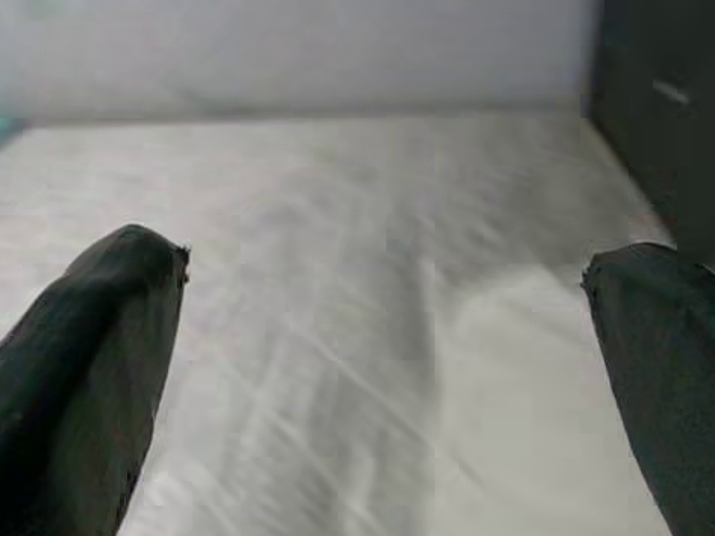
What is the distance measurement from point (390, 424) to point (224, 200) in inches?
20.17

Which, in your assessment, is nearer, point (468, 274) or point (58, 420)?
point (58, 420)

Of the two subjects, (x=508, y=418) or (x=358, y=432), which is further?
(x=358, y=432)

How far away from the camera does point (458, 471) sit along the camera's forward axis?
0.424 m

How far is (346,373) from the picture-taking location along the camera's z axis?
64.0 cm

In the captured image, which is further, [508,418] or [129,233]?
[508,418]

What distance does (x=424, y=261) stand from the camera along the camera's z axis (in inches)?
31.27

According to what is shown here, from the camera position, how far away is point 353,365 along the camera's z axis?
0.648m

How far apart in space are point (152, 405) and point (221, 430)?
20.49 inches

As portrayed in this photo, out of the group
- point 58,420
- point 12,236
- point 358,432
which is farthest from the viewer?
point 12,236

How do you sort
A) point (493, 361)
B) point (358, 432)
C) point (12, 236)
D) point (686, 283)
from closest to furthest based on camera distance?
point (686, 283) < point (493, 361) < point (358, 432) < point (12, 236)

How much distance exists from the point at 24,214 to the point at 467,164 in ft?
2.356

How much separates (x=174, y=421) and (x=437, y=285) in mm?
336

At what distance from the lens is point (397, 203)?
917 mm

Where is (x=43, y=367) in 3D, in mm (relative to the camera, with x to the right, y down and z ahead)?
(-31, 10, 62)

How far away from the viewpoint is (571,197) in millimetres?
886

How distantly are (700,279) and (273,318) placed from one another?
25.74 inches

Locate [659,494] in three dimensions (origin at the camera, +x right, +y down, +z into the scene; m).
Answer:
(0.040, 0.030, 0.086)

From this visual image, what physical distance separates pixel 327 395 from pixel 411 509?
144 mm

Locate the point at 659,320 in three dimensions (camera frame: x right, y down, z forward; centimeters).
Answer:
(3.9, 0.7, 8.2)

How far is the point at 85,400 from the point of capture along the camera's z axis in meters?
0.064

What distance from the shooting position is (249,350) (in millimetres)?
675

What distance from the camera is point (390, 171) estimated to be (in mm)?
1003
